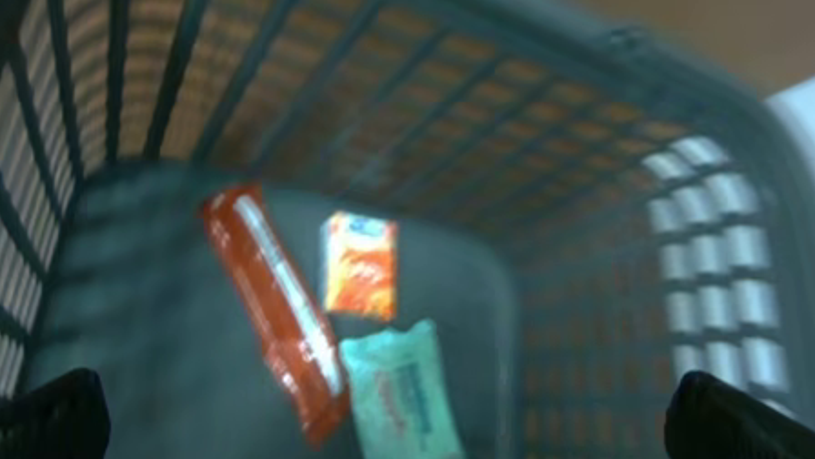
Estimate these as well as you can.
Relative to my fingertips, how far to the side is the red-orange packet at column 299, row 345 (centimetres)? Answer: For the red-orange packet at column 299, row 345: 5.7 cm to the left.
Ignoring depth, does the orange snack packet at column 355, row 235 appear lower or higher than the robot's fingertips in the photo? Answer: The orange snack packet at column 355, row 235 is higher in the photo.
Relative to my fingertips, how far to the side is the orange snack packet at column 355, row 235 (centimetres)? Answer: For the orange snack packet at column 355, row 235: 2.1 cm to the left.
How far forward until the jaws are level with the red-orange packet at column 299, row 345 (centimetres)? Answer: Approx. 24.8 cm.
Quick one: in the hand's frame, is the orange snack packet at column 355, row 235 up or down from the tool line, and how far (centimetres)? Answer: The TCP, moving up or down in the gripper's own frame to center on the orange snack packet at column 355, row 235, needs to go 15.3 cm down.
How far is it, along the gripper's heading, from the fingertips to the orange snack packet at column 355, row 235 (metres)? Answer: The orange snack packet at column 355, row 235 is 0.322 m ahead.
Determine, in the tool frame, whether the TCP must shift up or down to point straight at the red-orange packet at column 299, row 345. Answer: To aim directly at the red-orange packet at column 299, row 345, the end effector must shift, in its own frame, down.
